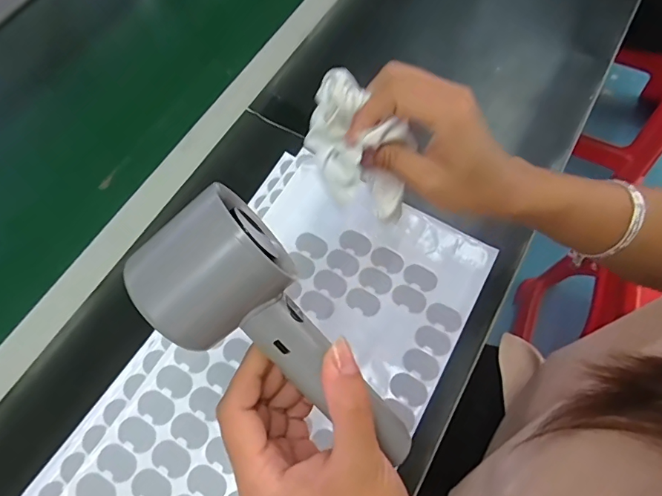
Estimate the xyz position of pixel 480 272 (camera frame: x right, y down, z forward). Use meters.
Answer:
(0.129, 0.021, 0.403)

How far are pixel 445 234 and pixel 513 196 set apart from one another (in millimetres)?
118

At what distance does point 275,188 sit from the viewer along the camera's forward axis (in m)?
0.443

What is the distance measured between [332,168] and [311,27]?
32.3 centimetres

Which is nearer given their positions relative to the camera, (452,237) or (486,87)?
(452,237)

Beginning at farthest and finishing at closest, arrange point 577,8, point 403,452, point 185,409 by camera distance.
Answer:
point 577,8, point 185,409, point 403,452

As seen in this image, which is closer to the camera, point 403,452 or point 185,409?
point 403,452

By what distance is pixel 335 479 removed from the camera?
196 millimetres

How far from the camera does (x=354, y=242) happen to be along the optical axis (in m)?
0.418

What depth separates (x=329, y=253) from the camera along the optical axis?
41.3 cm

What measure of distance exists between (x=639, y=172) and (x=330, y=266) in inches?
46.64

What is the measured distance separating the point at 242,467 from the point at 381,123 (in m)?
0.203

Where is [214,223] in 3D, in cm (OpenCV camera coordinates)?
(-4.6, -1.0, 18.4)

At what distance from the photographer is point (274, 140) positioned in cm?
47.3

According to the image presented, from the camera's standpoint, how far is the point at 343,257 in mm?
413

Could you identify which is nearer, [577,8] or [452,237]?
[452,237]

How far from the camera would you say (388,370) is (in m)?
0.368

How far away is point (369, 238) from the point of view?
41.8cm

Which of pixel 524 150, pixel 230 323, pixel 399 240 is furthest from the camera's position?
pixel 524 150

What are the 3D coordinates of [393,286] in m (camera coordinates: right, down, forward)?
(0.054, 0.033, 0.401)

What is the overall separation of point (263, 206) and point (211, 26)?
158.0 cm

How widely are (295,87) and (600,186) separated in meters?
0.311

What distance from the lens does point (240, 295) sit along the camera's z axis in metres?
0.191
